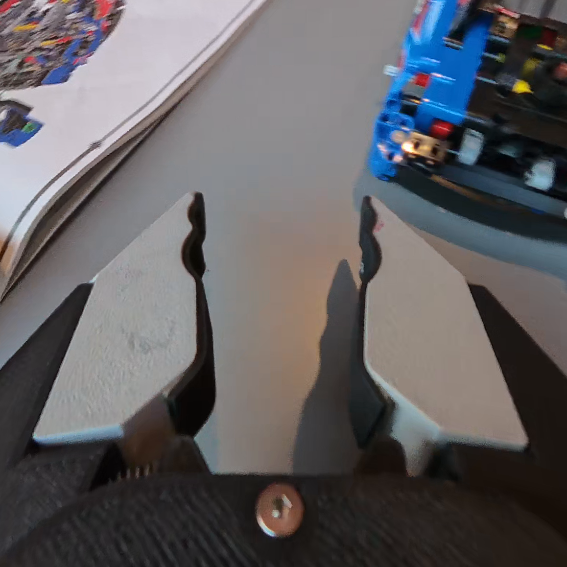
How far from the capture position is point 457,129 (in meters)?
0.17

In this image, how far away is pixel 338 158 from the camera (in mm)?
202

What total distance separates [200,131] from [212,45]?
0.214 ft

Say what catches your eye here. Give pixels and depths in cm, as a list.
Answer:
- open instruction booklet (43, 49): 21.8 cm
- partly built lego car (536, 94): 14.5 cm

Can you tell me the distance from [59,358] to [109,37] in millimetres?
234

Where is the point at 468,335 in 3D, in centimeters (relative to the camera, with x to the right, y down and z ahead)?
(3.7, 0.9, 8.1)

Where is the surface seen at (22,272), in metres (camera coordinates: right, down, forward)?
(-0.121, -0.007, 0.184)

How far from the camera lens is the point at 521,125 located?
14.2 centimetres

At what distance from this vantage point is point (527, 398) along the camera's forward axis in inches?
2.76

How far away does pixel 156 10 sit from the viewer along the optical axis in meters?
0.24

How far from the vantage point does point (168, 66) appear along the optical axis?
0.22m

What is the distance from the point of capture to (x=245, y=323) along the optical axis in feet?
0.58

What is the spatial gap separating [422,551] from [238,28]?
269 mm

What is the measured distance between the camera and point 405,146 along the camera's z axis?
0.16m
